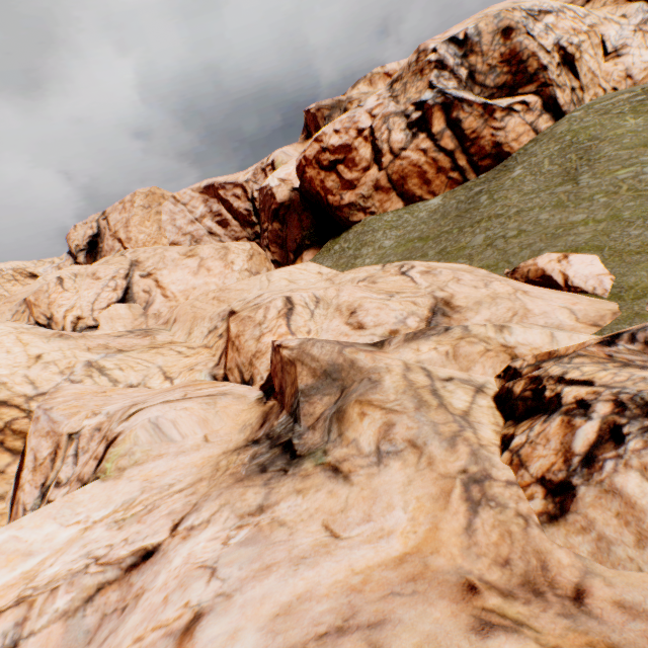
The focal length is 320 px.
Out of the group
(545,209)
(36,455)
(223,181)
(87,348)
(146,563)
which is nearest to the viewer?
(146,563)

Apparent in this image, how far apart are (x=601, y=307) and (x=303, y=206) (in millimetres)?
37295

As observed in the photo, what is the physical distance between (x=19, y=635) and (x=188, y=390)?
7.44 meters

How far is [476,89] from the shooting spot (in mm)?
32000

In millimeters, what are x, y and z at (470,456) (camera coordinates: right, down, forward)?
(2226, 2010, 4930)

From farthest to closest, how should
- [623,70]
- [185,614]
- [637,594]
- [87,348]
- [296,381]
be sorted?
[623,70] > [87,348] > [296,381] > [185,614] > [637,594]

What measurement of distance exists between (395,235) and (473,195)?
7172 millimetres

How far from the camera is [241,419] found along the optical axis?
9.91 metres

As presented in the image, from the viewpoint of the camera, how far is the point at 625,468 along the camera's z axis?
11.1 feet

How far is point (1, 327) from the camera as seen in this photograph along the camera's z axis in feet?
46.9

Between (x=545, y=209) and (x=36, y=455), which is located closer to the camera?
(x=36, y=455)

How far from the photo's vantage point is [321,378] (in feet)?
27.7

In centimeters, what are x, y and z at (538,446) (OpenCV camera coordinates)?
(293, 167, 443)

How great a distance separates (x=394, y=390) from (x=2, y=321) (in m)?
18.2

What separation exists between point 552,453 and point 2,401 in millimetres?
16383

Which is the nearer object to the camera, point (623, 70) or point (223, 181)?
point (623, 70)

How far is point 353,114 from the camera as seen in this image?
35.2 m

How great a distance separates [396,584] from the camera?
134 inches

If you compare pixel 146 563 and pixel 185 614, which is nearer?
pixel 185 614

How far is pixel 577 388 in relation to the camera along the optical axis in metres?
4.73

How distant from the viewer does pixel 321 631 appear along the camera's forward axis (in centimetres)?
297

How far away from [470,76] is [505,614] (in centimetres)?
4156

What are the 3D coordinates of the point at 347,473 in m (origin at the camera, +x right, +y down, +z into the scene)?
(0.42, 2.61, 5.66)
